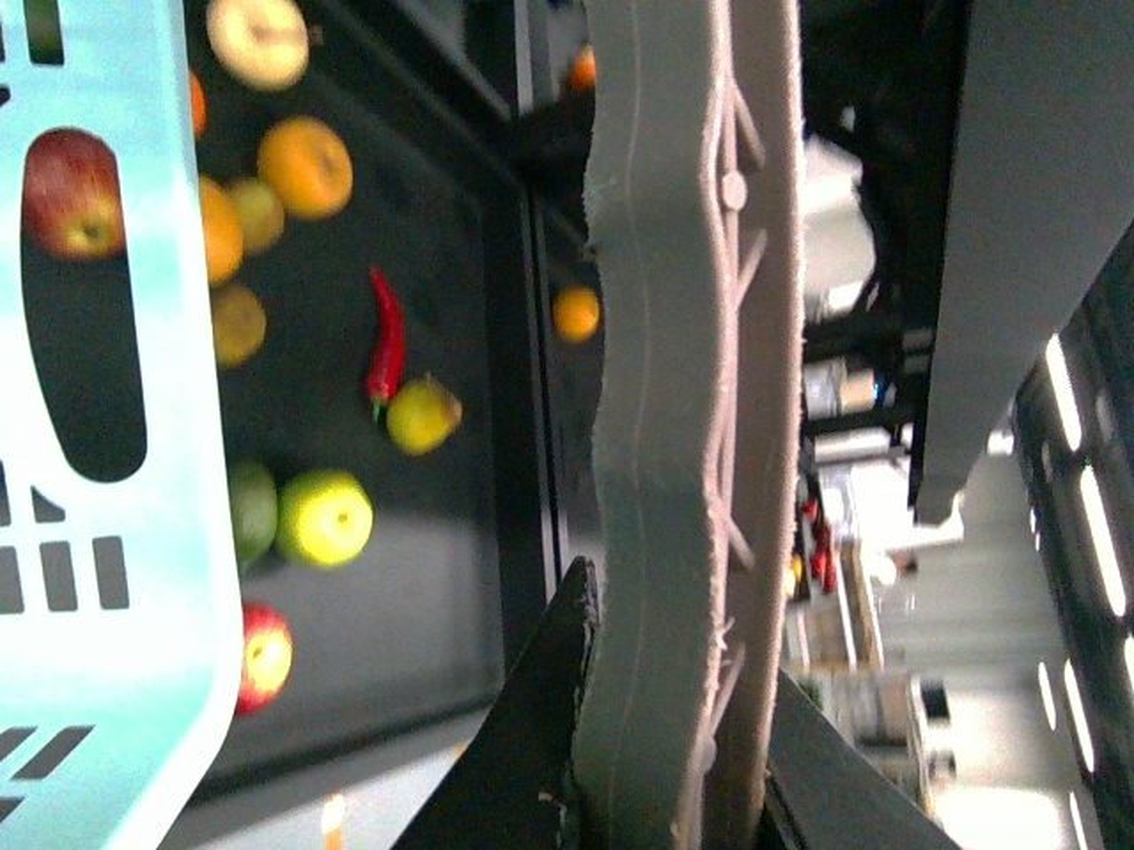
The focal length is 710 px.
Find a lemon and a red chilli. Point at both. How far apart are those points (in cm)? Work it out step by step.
Lemon: pixel (422, 415), depth ≈ 75.6 cm
Red chilli: pixel (383, 379), depth ≈ 72.6 cm
Offset across the image ≈ 4.9 cm
Depth offset = 75.6 - 72.6 = 3.0 cm
Total distance = √(offset across the image² + depth offset²) = √(4.9² + 3.0²) = 5.7 cm
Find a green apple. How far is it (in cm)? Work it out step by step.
Location: (325, 526)
Edges: (319, 567), (331, 471)
Span in the image = √((331 - 319)² + (567 - 471)²) = 97 px
Real span ≈ 8.1 cm
Distance = focal length · real span / span in the image = 710 · 8.1 / 97 = 59.3 cm
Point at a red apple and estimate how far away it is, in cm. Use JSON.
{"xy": [266, 668], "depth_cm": 48.5}
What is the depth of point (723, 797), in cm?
6.5
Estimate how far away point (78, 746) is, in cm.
20.9
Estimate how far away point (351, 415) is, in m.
0.695
